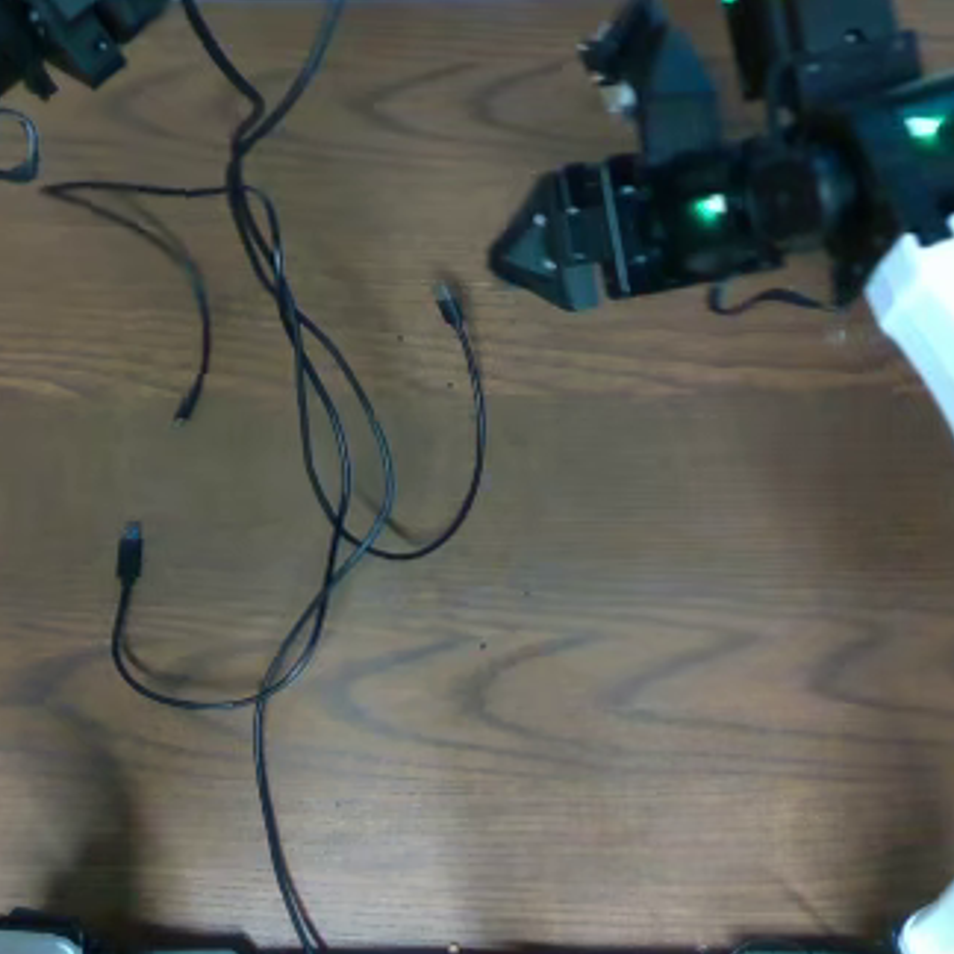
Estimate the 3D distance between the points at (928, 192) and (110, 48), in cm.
28.4
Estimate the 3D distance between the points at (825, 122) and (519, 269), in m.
0.211
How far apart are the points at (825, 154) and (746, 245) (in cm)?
10.7
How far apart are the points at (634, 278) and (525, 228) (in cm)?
7.2
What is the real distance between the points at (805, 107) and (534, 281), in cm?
17.3
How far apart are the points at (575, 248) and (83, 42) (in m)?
0.307
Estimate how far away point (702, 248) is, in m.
0.614
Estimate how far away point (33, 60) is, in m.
0.403
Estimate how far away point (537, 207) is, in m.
0.649
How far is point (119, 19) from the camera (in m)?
0.401
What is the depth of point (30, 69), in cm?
40.7
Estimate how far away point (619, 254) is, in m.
0.617
